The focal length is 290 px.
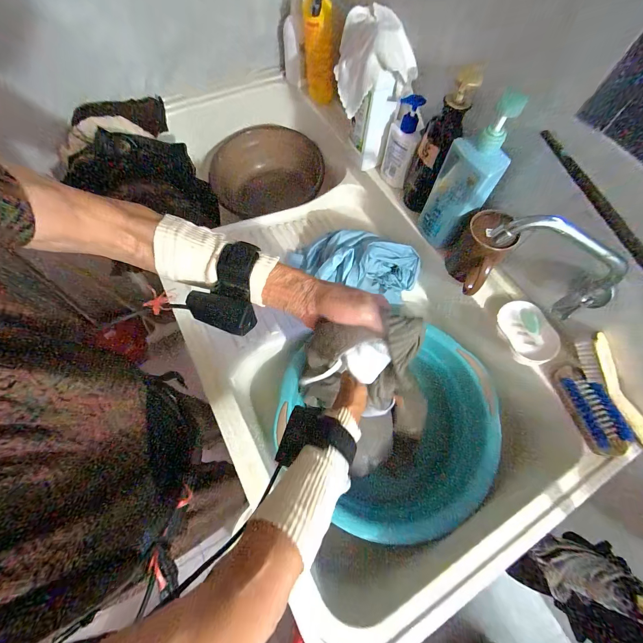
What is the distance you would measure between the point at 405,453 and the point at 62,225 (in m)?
0.587

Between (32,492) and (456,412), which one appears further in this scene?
(456,412)

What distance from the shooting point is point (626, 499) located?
60.7 centimetres

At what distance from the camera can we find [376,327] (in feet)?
0.863

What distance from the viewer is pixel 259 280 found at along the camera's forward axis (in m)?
0.296

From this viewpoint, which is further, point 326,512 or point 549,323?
point 549,323

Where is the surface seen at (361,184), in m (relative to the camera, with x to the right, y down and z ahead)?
(0.097, -0.333, 0.695)

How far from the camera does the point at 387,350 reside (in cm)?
26.1

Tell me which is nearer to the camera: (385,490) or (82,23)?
(385,490)

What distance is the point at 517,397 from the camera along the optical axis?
517 millimetres

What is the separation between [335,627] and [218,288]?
429 millimetres

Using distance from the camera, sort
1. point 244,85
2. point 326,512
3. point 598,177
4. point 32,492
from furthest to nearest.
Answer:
point 244,85
point 598,177
point 326,512
point 32,492

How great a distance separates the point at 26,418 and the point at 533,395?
2.143 ft

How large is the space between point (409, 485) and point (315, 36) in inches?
37.01

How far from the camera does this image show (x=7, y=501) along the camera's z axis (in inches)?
6.66

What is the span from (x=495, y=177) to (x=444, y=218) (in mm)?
106

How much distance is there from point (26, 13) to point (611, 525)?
1.556 m

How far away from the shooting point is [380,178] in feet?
2.166

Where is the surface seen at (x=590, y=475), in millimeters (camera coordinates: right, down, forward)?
(402, 230, 427)

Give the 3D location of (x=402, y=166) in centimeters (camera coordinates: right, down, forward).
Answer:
(16.9, -32.4, 59.7)

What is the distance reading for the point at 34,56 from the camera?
1.955ft

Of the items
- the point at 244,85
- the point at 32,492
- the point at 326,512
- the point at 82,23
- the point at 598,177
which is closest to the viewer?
the point at 32,492

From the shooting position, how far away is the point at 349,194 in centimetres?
70.9
